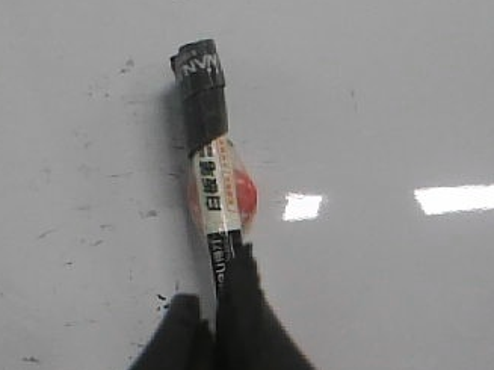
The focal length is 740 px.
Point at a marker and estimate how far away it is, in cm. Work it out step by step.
Position in the image: (222, 188)
Endpoints: (181, 47), (237, 251)
Size in pixels = √((237 - 181)² + (251 - 47)²) = 212 px
Actual size ≈ 8.8 cm
Distance from the camera = focal length · actual size / size in pixels = 740 · 8.8 / 212 = 30.7 cm
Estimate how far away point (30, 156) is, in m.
0.333
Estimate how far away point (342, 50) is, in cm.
33.5
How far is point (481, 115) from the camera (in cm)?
33.0
